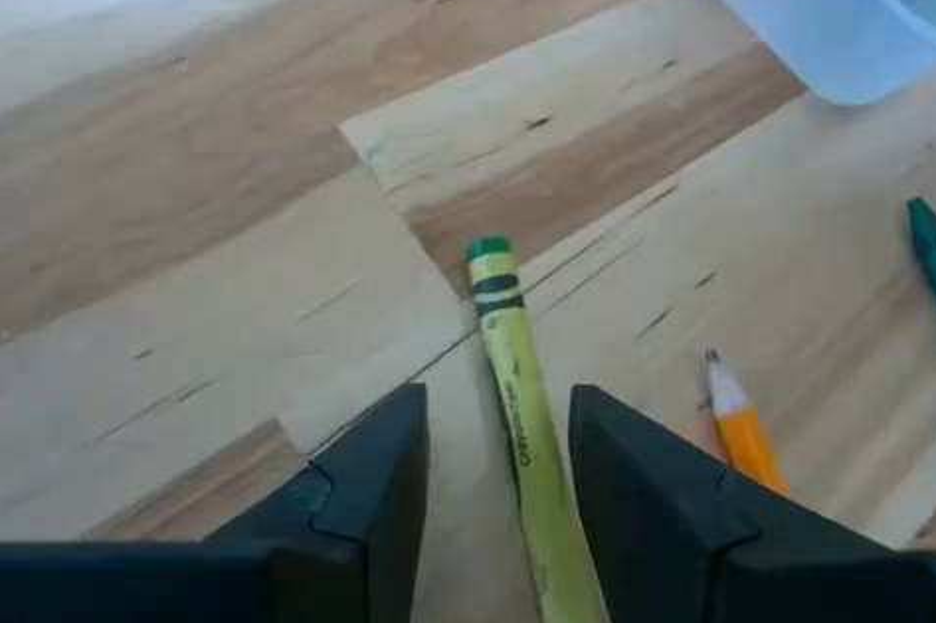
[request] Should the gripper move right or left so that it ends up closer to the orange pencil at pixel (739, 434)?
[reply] right
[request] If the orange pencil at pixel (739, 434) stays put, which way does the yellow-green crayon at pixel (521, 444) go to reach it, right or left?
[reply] right
